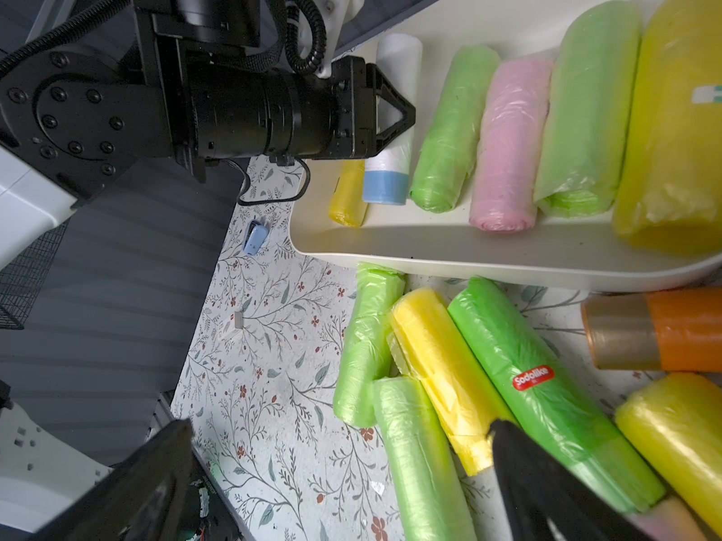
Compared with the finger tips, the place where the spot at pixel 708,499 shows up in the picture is lower.
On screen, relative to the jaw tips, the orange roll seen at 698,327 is higher.
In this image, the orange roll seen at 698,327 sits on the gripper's right.
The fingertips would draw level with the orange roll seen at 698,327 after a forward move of 6.5 cm.
